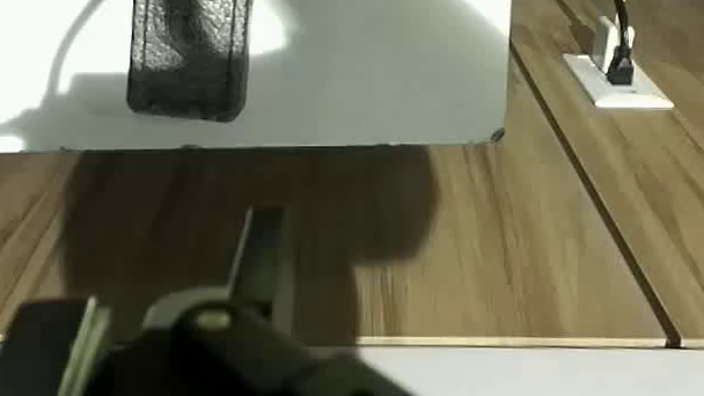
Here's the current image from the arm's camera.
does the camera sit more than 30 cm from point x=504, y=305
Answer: Yes
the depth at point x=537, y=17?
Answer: 112.7 cm
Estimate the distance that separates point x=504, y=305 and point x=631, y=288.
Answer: 9.4 cm
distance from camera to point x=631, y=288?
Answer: 59.8 cm
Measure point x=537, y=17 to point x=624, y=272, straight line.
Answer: 59.4 cm
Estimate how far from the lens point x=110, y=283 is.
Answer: 62.0 cm
